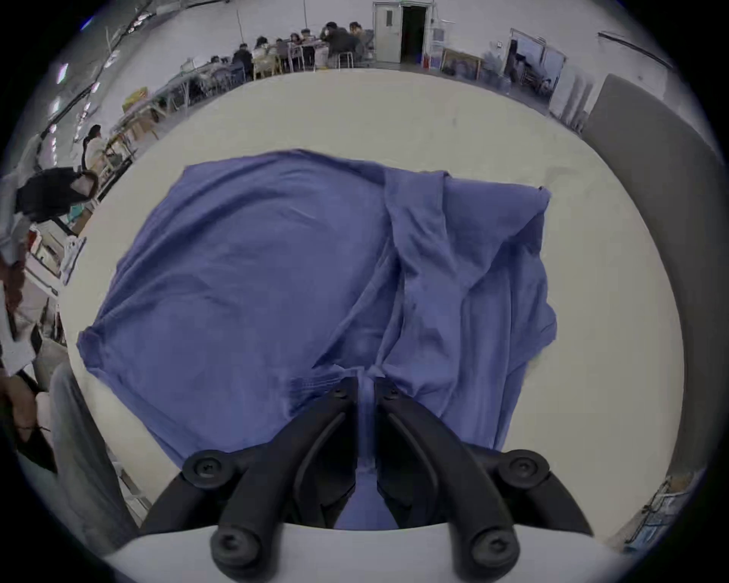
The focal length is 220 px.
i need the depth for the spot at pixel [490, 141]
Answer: About 11.9in
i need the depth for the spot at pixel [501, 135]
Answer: About 12.2in
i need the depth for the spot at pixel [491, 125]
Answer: About 12.6in
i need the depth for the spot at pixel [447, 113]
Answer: About 12.7in
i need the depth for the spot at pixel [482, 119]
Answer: About 12.9in
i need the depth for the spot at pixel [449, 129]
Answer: About 12.1in
